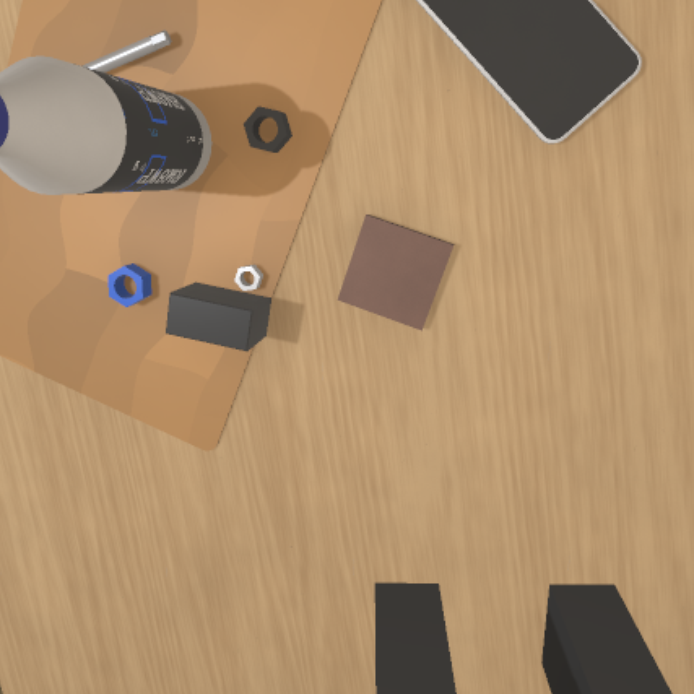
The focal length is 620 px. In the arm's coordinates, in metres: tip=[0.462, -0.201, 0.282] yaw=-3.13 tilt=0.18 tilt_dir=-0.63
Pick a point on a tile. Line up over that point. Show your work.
Tile: at (395, 272)
Where the gripper would land: (468, 318)
Error right in the picture: about -0.048 m
Error up in the picture: about 0.032 m
Picture right, in the arm's axes = (cos(yaw), sin(yaw)) = (cos(-3.13), sin(-3.13)) = (-1.000, -0.012)
Picture up, in the arm's axes = (-sin(yaw), cos(yaw)) = (0.012, -1.000)
Move = error right * picture right + error up * picture up = -0.048 * (-1.000, -0.012) + 0.032 * (0.012, -1.000) = (0.048, -0.031) m
New position = tip + move = (0.462, -0.201) + (0.048, -0.031) = (0.510, -0.232) m
Length of the move = sqrt(0.048^2 + (-0.031)^2) = 0.057 m
Lined up already (within 0.02 m)? 0.057 >= 0.02, so no
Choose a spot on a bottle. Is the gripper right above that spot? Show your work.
Bottle: at (69, 129)
Where the gripper would land: (468, 318)
Error right in the picture: about -0.180 m
Error up in the picture: about 0.116 m
Picture right, in the arm's axes = (cos(yaw), sin(yaw)) = (cos(-3.13), sin(-3.13)) = (-1.000, -0.012)
Picture up, in the arm's axes = (-sin(yaw), cos(yaw)) = (0.012, -1.000)
Move = error right * picture right + error up * picture up = -0.180 * (-1.000, -0.012) + 0.116 * (0.012, -1.000) = (0.181, -0.114) m
New position = tip + move = (0.462, -0.201) + (0.181, -0.114) = (0.643, -0.315) m
Length of the move = sqrt(0.181^2 + (-0.114)^2) = 0.214 m
Lined up (within 0.02 m)? 0.214 >= 0.02, so no
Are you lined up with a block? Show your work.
Block: at (218, 316)
Where the gripper would land: (468, 318)
Error right in the picture: about -0.156 m
Error up in the picture: about 0.009 m
Picture right, in the arm's axes = (cos(yaw), sin(yaw)) = (cos(-3.13), sin(-3.13)) = (-1.000, -0.012)
Picture up, in the arm's axes = (-sin(yaw), cos(yaw)) = (0.012, -1.000)
Move = error right * picture right + error up * picture up = -0.156 * (-1.000, -0.012) + 0.009 * (0.012, -1.000) = (0.156, -0.007) m
New position = tip + move = (0.462, -0.201) + (0.156, -0.007) = (0.618, -0.208) m
Length of the move = sqrt(0.156^2 + (-0.007)^2) = 0.156 m
Lined up (within 0.02 m)? 0.156 >= 0.02, so no
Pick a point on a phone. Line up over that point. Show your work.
Phone: at (520, 20)
Where the gripper would land: (468, 318)
Error right in the picture: about 0.026 m
Error up in the picture: about 0.181 m
Picture right, in the arm's axes = (cos(yaw), sin(yaw)) = (cos(-3.13), sin(-3.13)) = (-1.000, -0.012)
Picture up, in the arm's axes = (-sin(yaw), cos(yaw)) = (0.012, -1.000)
Move = error right * picture right + error up * picture up = 0.026 * (-1.000, -0.012) + 0.181 * (0.012, -1.000) = (-0.024, -0.181) m
New position = tip + move = (0.462, -0.201) + (-0.024, -0.181) = (0.438, -0.382) m
Length of the move = sqrt((-0.024)^2 + (-0.181)^2) = 0.183 m
Lined up already (within 0.02 m)? 0.183 >= 0.02, so no
